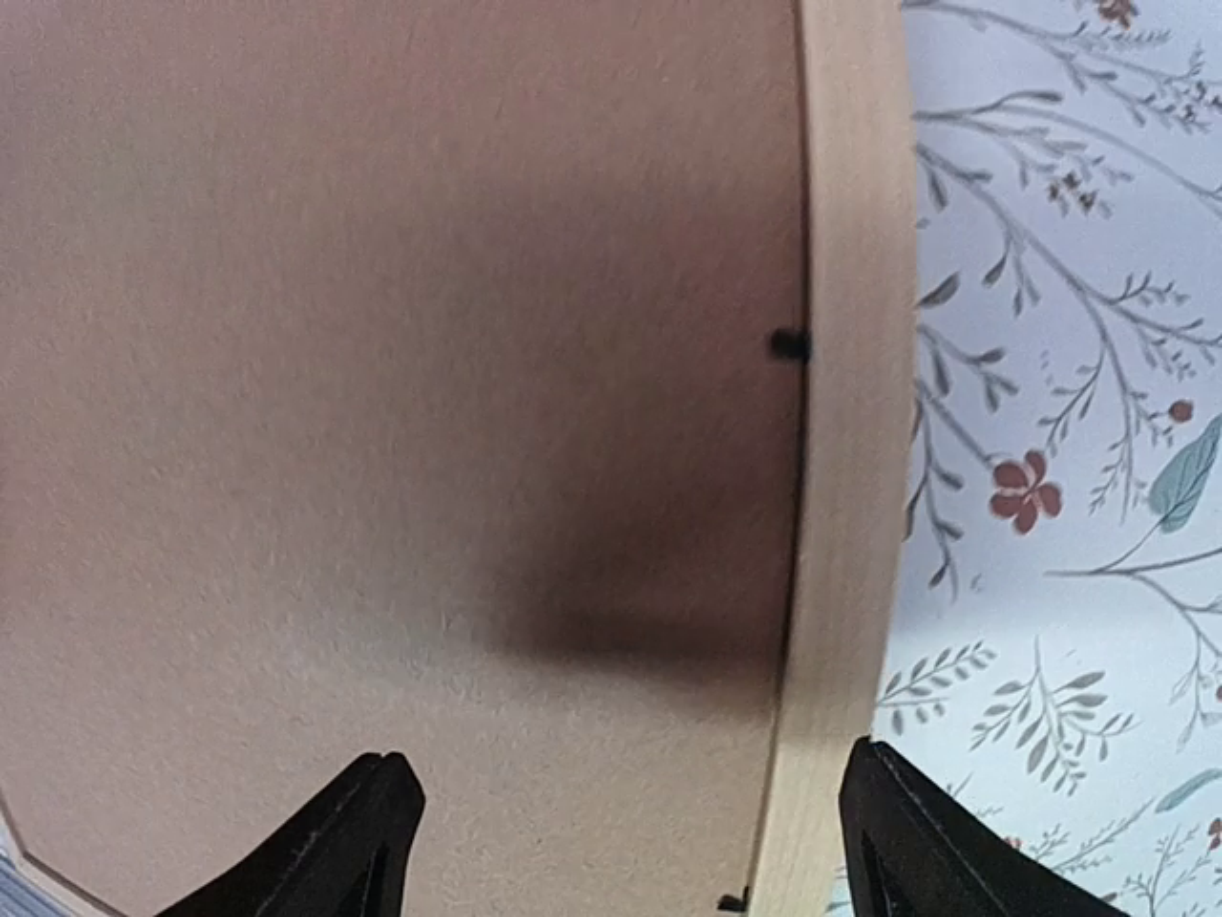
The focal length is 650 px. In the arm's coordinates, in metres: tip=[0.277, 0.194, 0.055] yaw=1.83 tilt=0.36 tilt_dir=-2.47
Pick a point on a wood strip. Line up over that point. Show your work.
Wood strip: pixel (860, 109)
Where the gripper would land: (642, 713)
Error right in the picture: about 0.040 m
Error up in the picture: about 0.108 m
Picture right, in the arm's axes = (cos(yaw), sin(yaw)) = (cos(1.83), sin(1.83)) = (-0.256, 0.967)
Picture up, in the arm's axes = (-sin(yaw), cos(yaw)) = (-0.967, -0.256)
Move = error right * picture right + error up * picture up = 0.040 * (-0.256, 0.967) + 0.108 * (-0.967, -0.256) = (-0.115, 0.011) m
Goal = tip + move = (0.277, 0.194) + (-0.115, 0.011) = (0.162, 0.205) m
Length of the move = sqrt((-0.115)^2 + 0.011^2) = 0.116 m
Lined up to begin with (within 0.02 m)? 0.116 >= 0.02, so no
